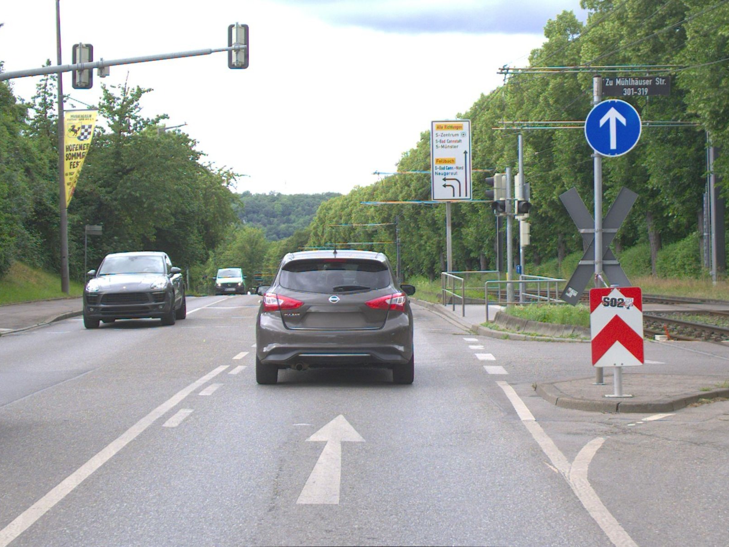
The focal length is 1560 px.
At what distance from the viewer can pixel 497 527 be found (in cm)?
873

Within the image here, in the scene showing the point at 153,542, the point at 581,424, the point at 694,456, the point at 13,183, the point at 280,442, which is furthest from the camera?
the point at 13,183

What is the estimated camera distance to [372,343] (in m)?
16.4

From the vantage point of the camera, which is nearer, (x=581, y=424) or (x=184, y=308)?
(x=581, y=424)

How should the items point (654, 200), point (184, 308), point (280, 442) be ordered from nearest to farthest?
point (280, 442), point (184, 308), point (654, 200)

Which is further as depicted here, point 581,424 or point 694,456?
point 581,424

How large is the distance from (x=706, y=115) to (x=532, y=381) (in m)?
44.1

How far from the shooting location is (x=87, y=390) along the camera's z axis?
17115 mm

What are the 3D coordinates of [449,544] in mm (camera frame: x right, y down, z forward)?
(449, 1411, 8199)

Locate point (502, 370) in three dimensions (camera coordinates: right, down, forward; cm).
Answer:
(175, 122, 1974)

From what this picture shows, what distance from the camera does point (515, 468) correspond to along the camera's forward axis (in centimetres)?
1089

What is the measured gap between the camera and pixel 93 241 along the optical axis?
2726 inches

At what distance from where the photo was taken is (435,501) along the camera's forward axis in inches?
375

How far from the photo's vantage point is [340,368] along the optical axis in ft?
55.2

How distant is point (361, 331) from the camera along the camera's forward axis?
16.5 m

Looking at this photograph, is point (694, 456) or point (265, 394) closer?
point (694, 456)

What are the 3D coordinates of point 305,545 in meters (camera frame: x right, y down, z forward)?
(-0.30, 1.39, 8.02)

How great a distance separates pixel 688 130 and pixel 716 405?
144ft

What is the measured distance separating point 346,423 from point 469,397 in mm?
2755

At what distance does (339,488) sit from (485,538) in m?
1.75

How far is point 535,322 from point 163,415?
646 inches

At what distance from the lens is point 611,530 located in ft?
27.9

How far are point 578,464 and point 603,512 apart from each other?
204cm
